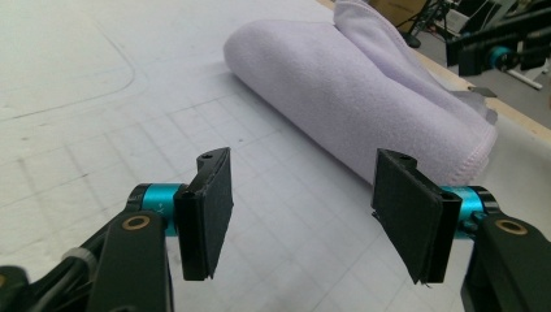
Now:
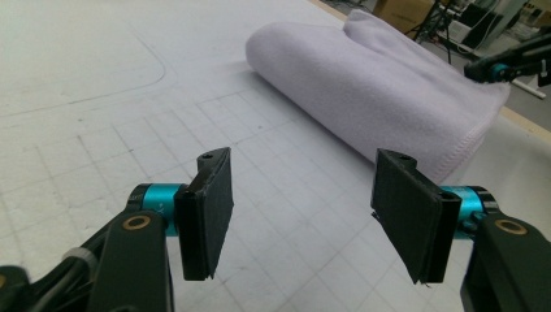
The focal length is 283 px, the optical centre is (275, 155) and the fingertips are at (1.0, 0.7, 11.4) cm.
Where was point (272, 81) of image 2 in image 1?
[253, 87]
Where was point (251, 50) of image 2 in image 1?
[229, 53]
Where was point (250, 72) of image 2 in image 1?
[231, 74]
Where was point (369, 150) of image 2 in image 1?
[363, 166]
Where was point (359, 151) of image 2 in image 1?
[351, 168]
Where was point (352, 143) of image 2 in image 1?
[344, 158]
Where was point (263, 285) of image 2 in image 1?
out of view
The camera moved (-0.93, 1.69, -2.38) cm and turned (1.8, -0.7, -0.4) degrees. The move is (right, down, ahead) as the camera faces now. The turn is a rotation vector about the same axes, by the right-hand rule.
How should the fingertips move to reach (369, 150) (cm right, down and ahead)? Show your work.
Match in image 1: (363, 166)
Lens distortion: small
Without the rotation = (363, 166) rotated by (-1.8, 0.7, 0.4) degrees = (367, 176)
Parallax in y = 176 - 150 = 26 px
Pixels from centre = 176 - 155 = 21 px
Depth = (focal length · move down - pixels from centre · move ahead) / parallax = (283 · 1.69 - 21 · (-2.38)) / 26 = (478.27 - (-49.98)) / 26 = 528.25 / 26 = 20.3 cm
Right of the camera = (x - centre x) · depth / focal length = (369 - 275) · 20.3 / 283 = 6.7 cm
Down from the camera = (y - centre y) · depth / focal length = (150 - 155) · 20.3 / 283 = -0.4 cm
From the fingertips = (right, down, depth) - fingertips = (6.7, -0.4, 20.3) - (1.0, 0.7, 11.4) = (5.7, -1.1, 8.9) cm
Would closing now pinch that exact spot? no
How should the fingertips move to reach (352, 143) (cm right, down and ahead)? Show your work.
Match in image 1: (344, 158)
Lens distortion: small
Without the rotation = (344, 158) rotated by (-1.8, 0.7, 0.4) degrees = (348, 167)
Parallax in y = 167 - 143 = 24 px
Pixels from centre = 167 - 155 = 12 px
Depth = (focal length · move down - pixels from centre · move ahead) / parallax = (283 · 1.69 - 12 · (-2.38)) / 24 = (478.27 - (-28.56)) / 24 = 506.83 / 24 = 21.1 cm
Right of the camera = (x - centre x) · depth / focal length = (352 - 275) · 21.1 / 283 = 5.7 cm
Down from the camera = (y - centre y) · depth / focal length = (143 - 155) · 21.1 / 283 = -0.9 cm
From the fingertips = (right, down, depth) - fingertips = (5.7, -0.9, 21.1) - (1.0, 0.7, 11.4) = (4.7, -1.6, 9.7) cm
Would closing now pinch that exact spot? no
